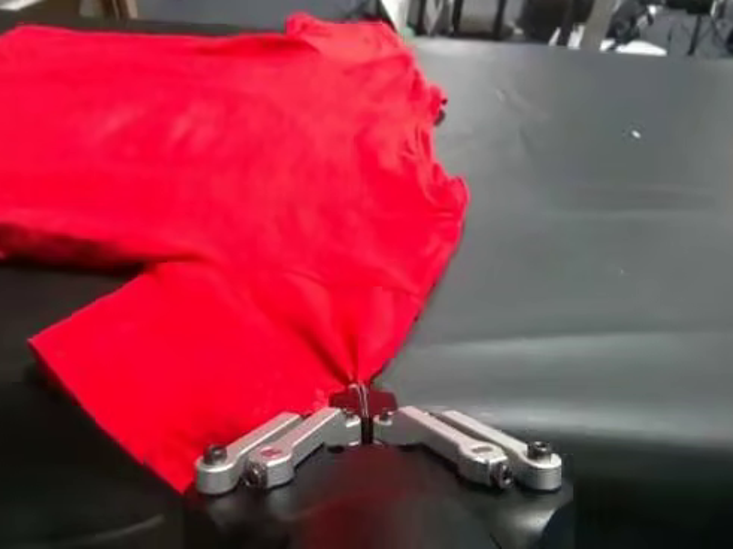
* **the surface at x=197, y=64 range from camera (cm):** 47
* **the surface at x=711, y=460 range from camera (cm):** 23
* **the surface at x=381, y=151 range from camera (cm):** 37
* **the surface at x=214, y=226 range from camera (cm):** 30
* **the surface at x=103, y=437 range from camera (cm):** 21
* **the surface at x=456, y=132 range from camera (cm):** 43
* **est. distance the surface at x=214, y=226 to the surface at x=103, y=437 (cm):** 14
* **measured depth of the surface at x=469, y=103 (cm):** 47
